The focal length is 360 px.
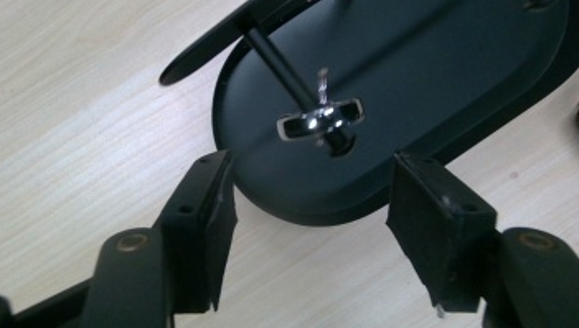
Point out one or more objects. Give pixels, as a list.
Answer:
- end peg (279,63)
- small silver ring (320,119)

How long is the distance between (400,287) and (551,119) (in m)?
0.18

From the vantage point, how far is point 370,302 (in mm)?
294

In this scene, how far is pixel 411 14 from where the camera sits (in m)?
0.26

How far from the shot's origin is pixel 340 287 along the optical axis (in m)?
0.29

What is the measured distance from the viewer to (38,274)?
26.8cm

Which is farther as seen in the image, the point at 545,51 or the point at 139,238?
the point at 545,51

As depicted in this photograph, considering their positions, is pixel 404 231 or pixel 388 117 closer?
pixel 404 231

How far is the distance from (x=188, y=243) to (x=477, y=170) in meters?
0.27

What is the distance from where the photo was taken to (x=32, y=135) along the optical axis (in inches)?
10.03

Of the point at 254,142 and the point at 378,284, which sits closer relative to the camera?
the point at 254,142

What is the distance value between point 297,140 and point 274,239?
7.9 centimetres

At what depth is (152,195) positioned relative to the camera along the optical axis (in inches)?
10.51

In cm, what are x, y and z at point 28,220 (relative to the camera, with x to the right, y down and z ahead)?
(-19.6, 4.2, 26.2)

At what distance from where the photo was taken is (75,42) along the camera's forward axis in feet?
0.82

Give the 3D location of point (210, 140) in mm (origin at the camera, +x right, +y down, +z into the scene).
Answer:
(-59, -17, 266)

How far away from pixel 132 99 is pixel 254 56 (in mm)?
95

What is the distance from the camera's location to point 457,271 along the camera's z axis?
0.08 meters
